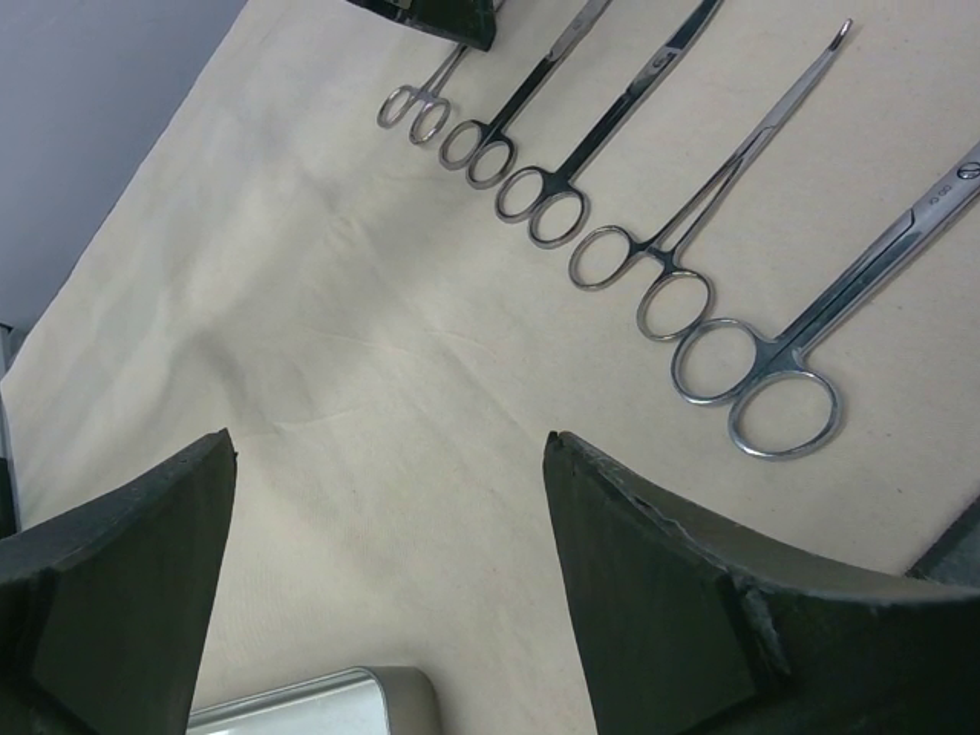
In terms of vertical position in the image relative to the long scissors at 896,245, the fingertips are further down.
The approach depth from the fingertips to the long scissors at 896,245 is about 0.072m.
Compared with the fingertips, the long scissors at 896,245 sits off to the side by 0.152m right.
